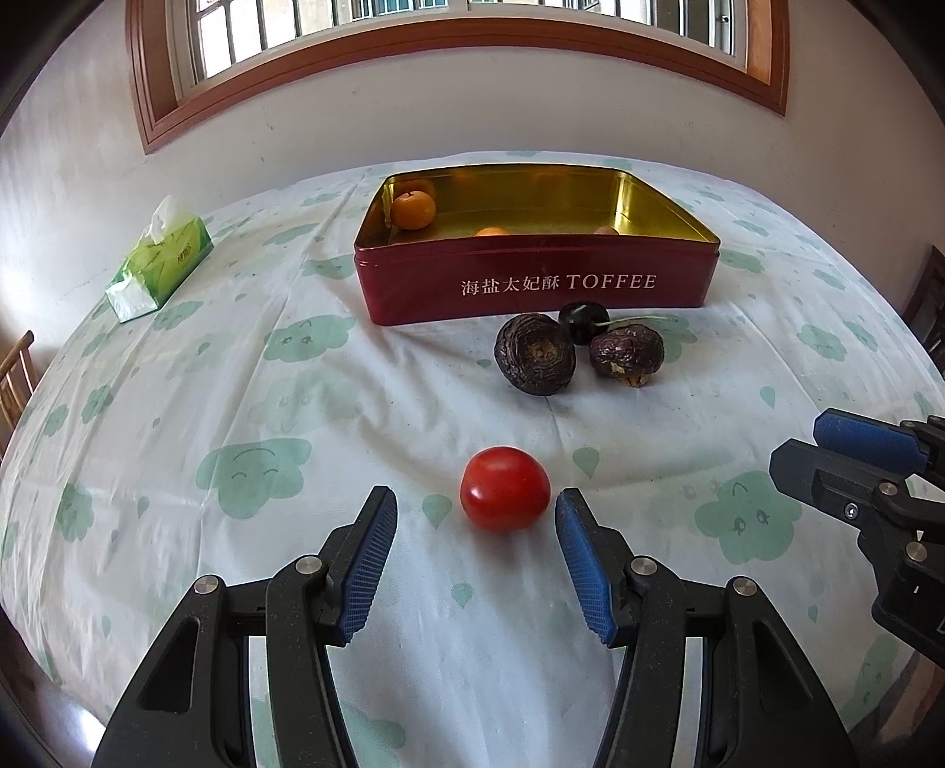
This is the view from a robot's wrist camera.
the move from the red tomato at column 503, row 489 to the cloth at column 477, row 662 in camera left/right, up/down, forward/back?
left 0.8 cm, then down 5.8 cm, then back 1.8 cm

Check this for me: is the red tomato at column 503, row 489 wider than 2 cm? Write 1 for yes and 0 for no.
1

